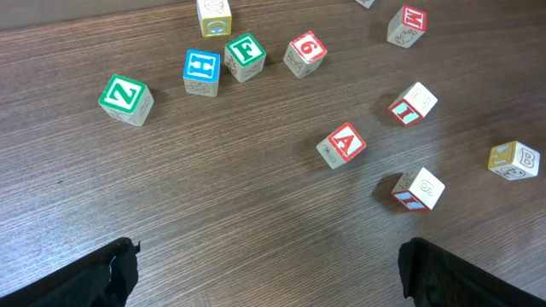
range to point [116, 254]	8.4 centimeters
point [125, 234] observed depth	23.3 centimeters
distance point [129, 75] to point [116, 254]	23.4 centimeters
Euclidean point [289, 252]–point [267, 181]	6.9 centimeters
